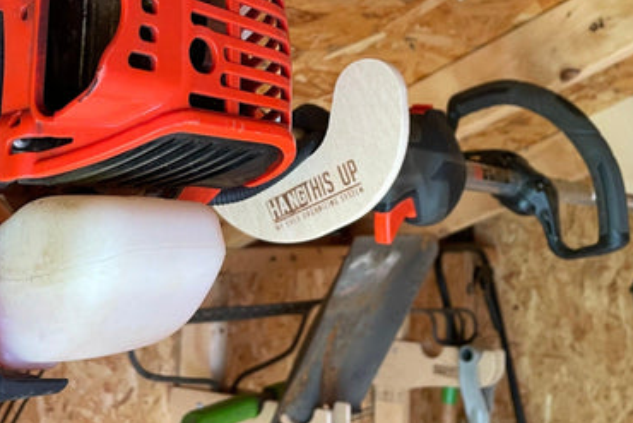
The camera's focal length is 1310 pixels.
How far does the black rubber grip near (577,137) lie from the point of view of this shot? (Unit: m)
1.134 metres
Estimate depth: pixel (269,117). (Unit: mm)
832 millimetres
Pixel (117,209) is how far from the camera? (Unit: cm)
78.6 centimetres
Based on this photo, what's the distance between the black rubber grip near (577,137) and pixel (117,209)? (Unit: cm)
48.7 centimetres
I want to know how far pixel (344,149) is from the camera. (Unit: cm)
93.6 centimetres
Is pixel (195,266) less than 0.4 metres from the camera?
No
